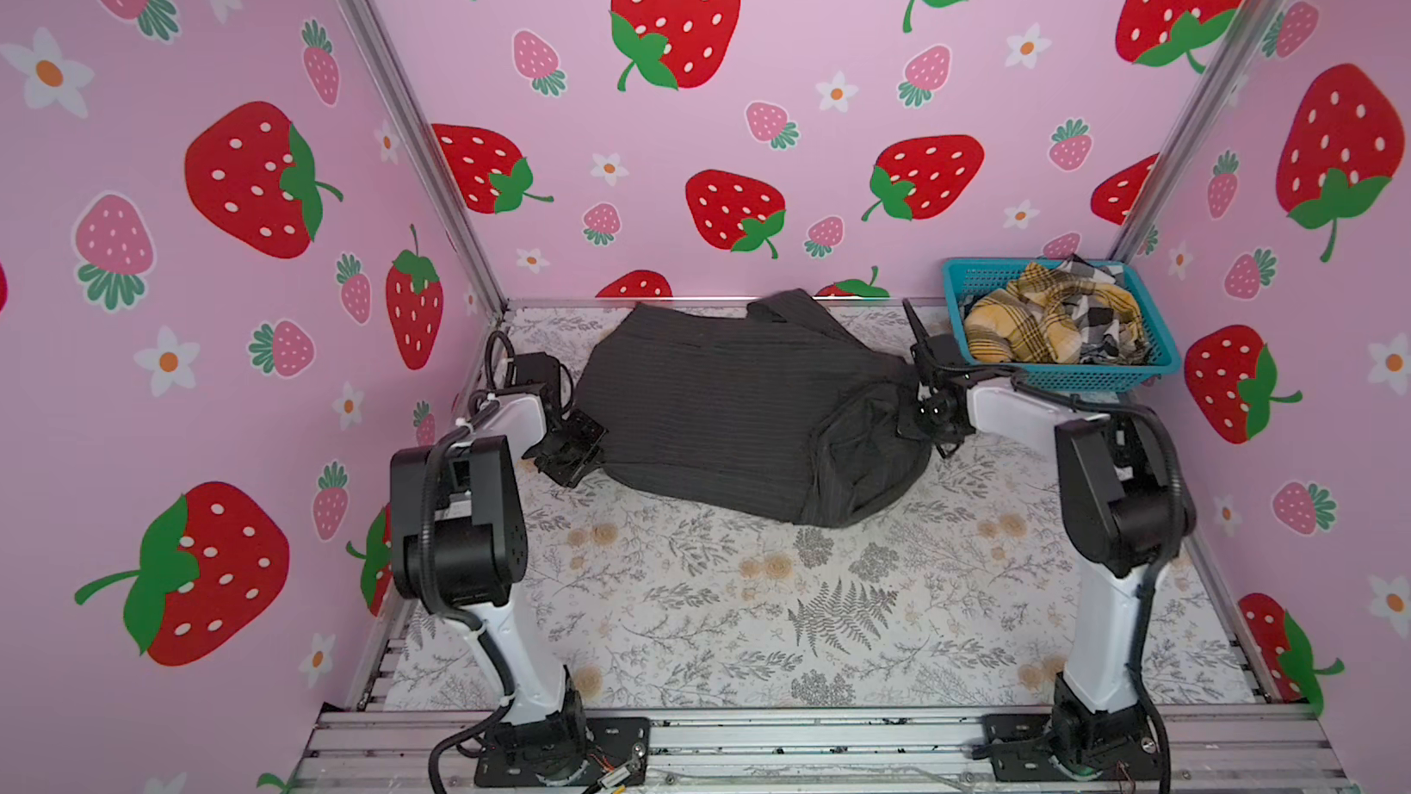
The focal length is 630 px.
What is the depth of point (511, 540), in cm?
53.1
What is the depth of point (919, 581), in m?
0.891
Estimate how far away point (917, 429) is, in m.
0.946
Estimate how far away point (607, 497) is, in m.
0.970
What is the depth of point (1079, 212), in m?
1.122
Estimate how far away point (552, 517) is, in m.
0.953
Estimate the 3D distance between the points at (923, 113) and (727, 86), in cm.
30.6
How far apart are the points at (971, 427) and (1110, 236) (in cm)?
63.6
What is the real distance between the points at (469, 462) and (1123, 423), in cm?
59.0
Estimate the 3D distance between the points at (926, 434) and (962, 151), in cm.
47.1
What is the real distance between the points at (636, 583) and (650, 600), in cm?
3.5
